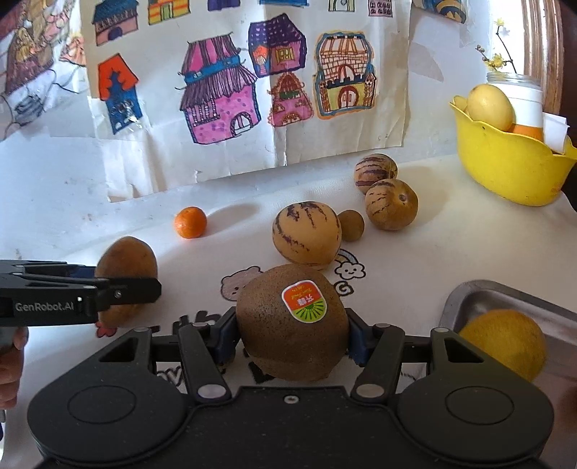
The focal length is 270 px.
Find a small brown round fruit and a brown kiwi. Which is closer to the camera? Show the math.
Small brown round fruit: pixel (351, 225), depth: about 22.5 cm
Brown kiwi: pixel (292, 324), depth: about 10.4 cm
Comparison: 10.4 < 22.5
Answer: brown kiwi
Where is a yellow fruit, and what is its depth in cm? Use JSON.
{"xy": [505, 342], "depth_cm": 9.2}
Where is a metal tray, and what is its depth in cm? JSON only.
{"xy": [479, 299], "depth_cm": 16.0}
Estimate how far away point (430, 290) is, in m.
0.18
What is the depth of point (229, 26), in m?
0.18
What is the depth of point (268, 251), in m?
0.23
